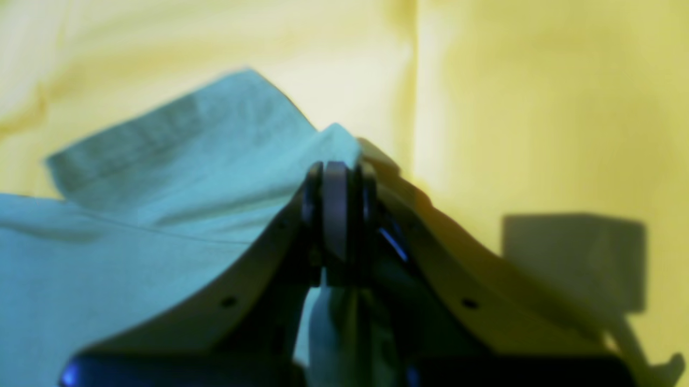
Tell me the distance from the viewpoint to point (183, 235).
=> Approximately 15.4 centimetres.
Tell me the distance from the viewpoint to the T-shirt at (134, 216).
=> Approximately 16.1 centimetres.
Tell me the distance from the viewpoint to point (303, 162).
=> Approximately 14.2 centimetres.
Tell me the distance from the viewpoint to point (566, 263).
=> Approximately 12.0 centimetres.
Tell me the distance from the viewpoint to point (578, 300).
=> Approximately 11.7 centimetres.
